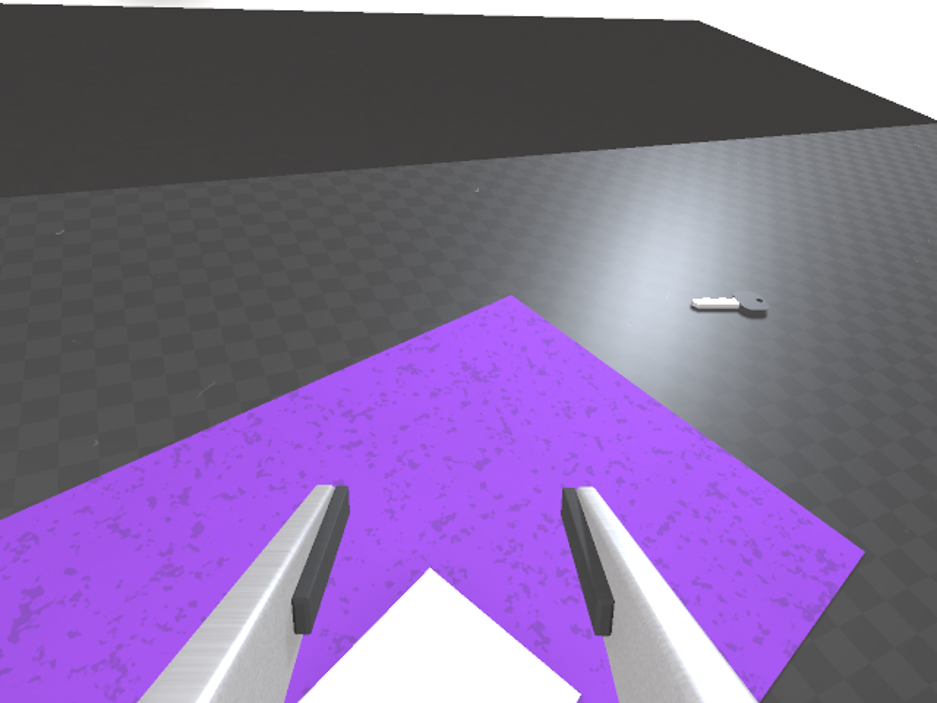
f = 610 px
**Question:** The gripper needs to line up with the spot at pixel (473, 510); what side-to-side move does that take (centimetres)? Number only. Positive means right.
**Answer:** 0.5

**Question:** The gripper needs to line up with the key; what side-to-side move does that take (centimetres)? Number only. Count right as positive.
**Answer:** 17.3

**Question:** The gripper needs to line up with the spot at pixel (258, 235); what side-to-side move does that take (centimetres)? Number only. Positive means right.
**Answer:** -12.5

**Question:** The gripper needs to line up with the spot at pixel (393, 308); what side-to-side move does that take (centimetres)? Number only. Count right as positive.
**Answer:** -3.7

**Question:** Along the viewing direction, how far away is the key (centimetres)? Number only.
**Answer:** 38.2

